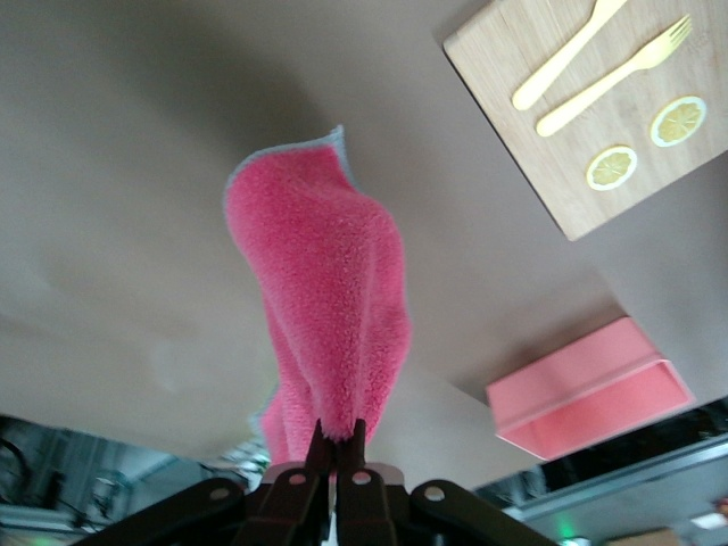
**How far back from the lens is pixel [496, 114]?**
46.3 cm.

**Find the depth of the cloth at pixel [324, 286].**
16.5 cm.

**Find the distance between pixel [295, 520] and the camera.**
9.5 cm.

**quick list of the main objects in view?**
pink cloth, pink box, wooden board, fork, another utensil, two lemon slices, black gripper

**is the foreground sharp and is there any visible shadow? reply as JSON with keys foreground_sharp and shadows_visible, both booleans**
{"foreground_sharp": true, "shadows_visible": true}

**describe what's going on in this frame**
A black gripper is holding up a fluffy pink piece of fabric with light blue edging over a pale grey surface, with a pink box and a wooden board nearby.

